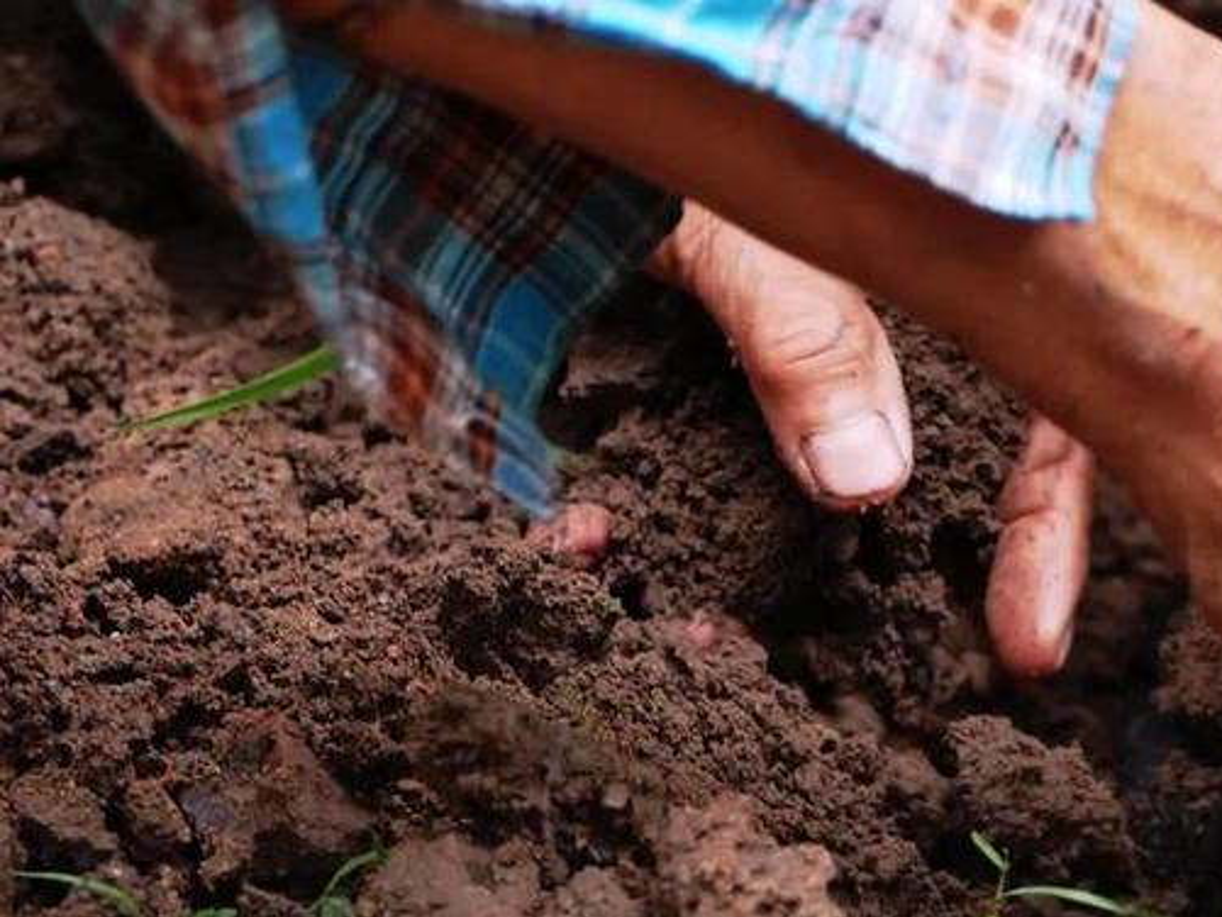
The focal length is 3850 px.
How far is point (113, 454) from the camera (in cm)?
76.5
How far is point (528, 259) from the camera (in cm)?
65.1
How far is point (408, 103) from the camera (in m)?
0.62
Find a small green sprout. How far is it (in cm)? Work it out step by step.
Position in the image: (247, 393)
Edge pixels: (125, 430), (337, 359)
Span in pixels = √((337 − 125)² + (430 − 359)²) = 224 px
Actual span ≈ 4.0 cm
Distance = focal length × actual span / span in pixels = 3850 × 4.0 / 224 = 68.8 cm
